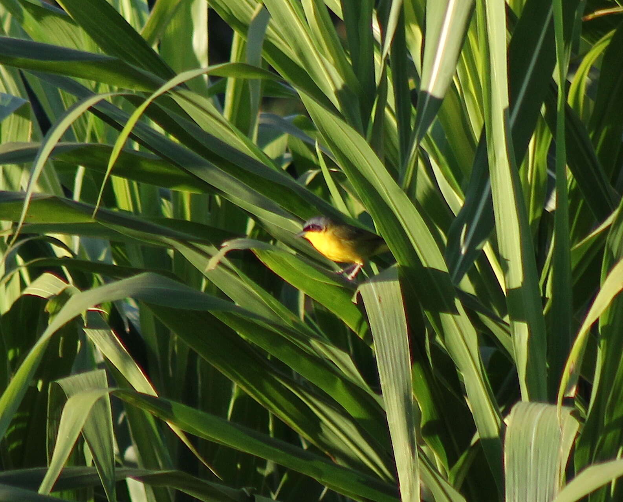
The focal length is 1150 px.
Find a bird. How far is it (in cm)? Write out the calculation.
Location: (342, 242)
Opposite edges: (303, 226), (386, 250)
Size in the image = √((386 − 303)² + (250 − 226)²) = 86 px
True size ≈ 9.8 cm
Depth = focal length × true size ÷ size in the image = 1150 × 9.8 ÷ 86 = 131.0 cm
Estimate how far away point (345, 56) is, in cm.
116.6
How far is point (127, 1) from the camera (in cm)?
154.2
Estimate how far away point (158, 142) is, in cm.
104.5
